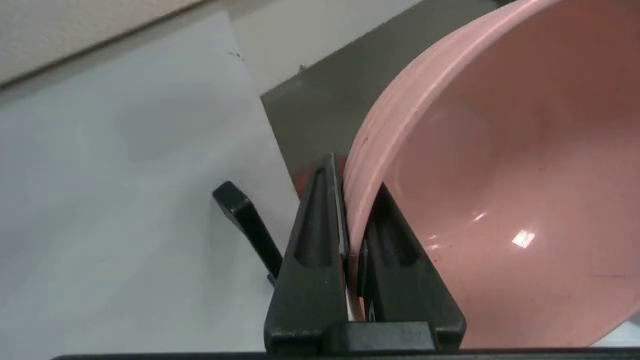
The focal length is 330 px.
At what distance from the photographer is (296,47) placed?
0.573ft

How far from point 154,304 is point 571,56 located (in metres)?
0.21

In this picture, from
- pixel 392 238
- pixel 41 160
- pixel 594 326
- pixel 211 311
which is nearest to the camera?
pixel 392 238

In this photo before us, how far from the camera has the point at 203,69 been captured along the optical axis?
5.32 inches

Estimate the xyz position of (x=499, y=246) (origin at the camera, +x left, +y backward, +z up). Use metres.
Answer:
(-0.087, -0.155, -0.030)

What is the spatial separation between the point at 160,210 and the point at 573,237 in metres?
0.19

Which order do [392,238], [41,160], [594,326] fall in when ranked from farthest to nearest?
[594,326]
[41,160]
[392,238]

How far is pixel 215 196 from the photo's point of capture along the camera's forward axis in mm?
159

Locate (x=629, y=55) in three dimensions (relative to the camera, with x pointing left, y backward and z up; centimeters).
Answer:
(-10.3, -10.7, 4.2)

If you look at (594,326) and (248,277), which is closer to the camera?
(594,326)

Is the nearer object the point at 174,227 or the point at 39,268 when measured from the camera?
the point at 39,268

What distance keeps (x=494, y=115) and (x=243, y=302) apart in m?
0.19

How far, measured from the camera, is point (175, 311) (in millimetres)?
183

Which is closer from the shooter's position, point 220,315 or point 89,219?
point 89,219

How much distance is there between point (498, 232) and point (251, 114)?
0.13m

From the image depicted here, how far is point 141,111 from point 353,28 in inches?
5.20

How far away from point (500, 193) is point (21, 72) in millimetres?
186

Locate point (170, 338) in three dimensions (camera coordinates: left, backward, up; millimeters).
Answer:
(86, -190, -91)

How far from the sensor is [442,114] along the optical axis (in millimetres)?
133

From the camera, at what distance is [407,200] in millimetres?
145

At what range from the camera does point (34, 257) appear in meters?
0.12

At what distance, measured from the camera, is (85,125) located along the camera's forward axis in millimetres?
114

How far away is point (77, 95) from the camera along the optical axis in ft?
0.36
